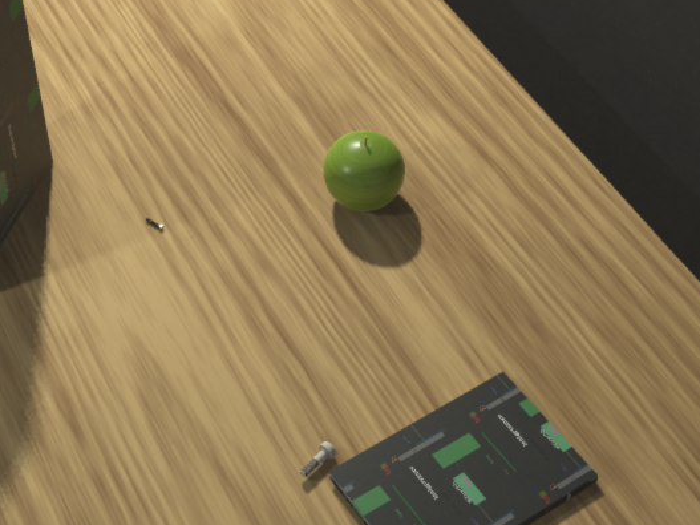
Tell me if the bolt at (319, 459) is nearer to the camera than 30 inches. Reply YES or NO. NO
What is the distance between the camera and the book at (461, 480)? ~46.1 inches
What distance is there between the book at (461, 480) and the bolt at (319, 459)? ~4.8 inches
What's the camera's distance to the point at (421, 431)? ~47.3 inches
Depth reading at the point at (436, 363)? ~49.7 inches
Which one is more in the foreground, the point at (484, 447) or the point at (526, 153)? The point at (484, 447)
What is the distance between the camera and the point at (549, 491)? ~45.9 inches
